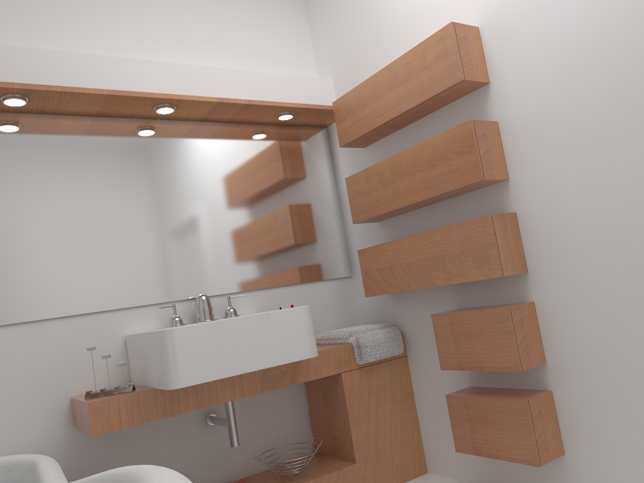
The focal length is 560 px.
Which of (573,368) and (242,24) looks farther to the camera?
(242,24)

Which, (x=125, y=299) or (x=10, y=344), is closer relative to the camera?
(x=10, y=344)

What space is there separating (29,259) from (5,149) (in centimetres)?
47

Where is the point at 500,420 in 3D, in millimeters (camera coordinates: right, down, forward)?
(699, 702, 2188)

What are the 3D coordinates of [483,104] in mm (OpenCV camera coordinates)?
(677, -574, 2339)

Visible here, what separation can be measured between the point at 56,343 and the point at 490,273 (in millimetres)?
1784

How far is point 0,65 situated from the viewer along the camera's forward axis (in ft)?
7.39

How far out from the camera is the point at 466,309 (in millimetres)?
2381

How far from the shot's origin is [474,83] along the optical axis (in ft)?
7.47

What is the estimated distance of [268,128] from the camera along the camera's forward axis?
3053 mm

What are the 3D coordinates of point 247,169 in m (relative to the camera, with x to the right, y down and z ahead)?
(-0.39, -0.38, 2.94)

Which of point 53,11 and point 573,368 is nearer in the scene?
point 573,368

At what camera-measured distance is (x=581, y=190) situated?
6.60ft

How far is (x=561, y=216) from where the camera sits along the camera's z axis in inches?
82.0

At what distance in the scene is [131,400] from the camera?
2.09 m

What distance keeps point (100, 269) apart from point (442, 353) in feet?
5.04

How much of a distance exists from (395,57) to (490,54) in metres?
0.59

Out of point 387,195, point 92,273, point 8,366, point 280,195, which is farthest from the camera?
point 280,195

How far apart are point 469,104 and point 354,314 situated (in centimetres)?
134

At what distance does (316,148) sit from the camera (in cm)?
321

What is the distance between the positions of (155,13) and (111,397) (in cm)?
188

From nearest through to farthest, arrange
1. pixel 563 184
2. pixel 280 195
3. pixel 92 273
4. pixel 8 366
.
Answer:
pixel 563 184, pixel 8 366, pixel 92 273, pixel 280 195

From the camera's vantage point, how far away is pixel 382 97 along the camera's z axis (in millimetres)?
2615
